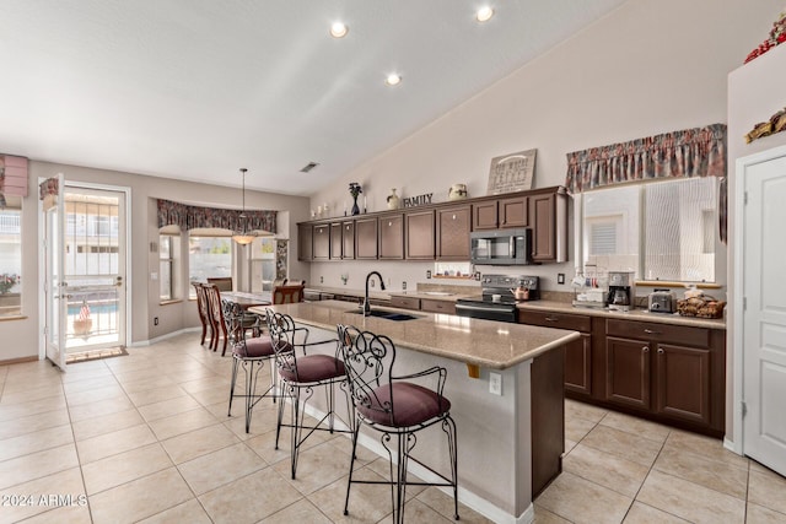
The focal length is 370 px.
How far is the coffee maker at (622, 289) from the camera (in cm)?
350.0
